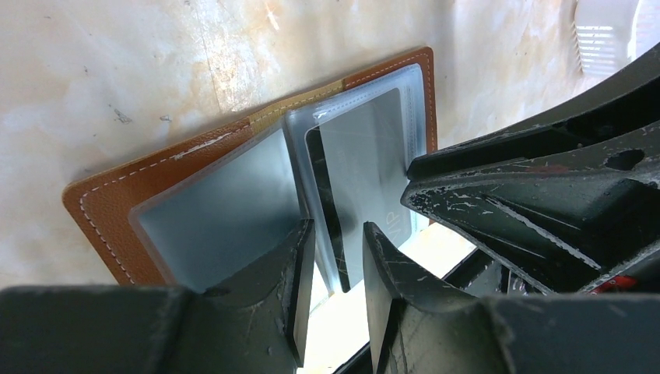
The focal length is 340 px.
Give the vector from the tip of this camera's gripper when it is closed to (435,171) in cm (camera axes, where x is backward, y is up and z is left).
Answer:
(-1.0, 2.7, -4.7)

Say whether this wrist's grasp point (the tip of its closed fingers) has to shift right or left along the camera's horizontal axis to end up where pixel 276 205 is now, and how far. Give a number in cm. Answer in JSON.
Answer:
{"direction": "left", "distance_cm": 2.4}

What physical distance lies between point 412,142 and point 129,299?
0.154 metres

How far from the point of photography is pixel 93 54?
0.292 ft

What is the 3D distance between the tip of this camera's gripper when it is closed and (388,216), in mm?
38

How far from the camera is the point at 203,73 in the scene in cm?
10.7

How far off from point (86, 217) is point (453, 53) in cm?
18.0

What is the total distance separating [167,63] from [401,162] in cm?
11.1

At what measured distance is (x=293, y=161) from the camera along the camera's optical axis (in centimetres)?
13.4

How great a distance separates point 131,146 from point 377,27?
0.352 ft

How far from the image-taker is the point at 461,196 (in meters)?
0.140

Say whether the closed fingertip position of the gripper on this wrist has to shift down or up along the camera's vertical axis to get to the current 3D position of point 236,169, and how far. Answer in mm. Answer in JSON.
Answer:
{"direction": "up", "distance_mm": 26}

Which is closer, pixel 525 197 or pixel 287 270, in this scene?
pixel 287 270

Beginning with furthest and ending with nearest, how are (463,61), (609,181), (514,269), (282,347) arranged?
(463,61), (514,269), (609,181), (282,347)

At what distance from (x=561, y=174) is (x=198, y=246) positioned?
128 mm

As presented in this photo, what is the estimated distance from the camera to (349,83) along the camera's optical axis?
0.462 ft

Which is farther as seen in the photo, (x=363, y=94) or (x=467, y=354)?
(x=363, y=94)

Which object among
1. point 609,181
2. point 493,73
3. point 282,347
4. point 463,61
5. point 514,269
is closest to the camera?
point 282,347

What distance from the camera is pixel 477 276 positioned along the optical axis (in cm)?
29.4

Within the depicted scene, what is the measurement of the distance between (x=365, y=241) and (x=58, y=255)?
0.096 metres

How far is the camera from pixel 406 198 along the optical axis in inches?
6.00

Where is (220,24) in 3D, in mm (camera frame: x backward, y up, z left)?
(-106, 52, 37)

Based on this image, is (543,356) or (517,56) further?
(517,56)

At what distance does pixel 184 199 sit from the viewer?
0.112 meters

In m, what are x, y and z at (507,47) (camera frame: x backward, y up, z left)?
(-0.212, 0.089, -0.109)

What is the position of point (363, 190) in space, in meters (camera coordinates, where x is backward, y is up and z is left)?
(-0.159, -0.002, -0.013)

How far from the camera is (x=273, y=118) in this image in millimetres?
126
